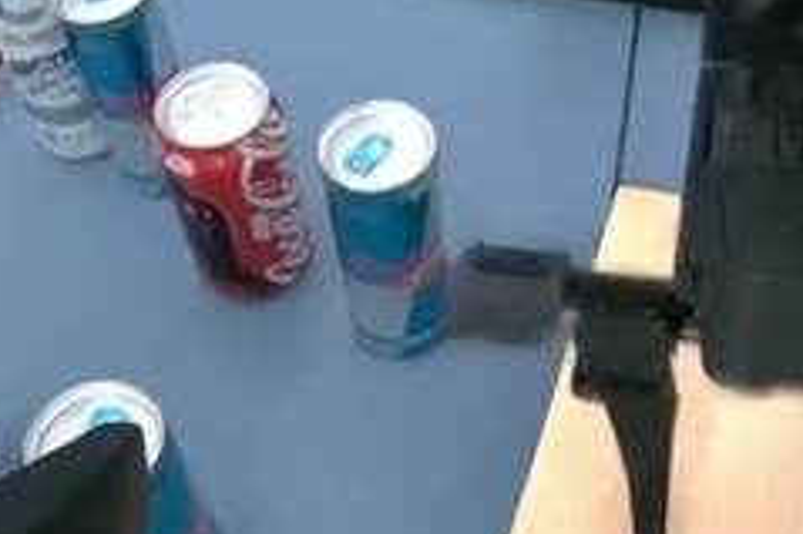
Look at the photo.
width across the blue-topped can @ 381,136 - 4.9 cm
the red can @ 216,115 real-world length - 13.0 cm
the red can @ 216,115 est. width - 6.0 cm
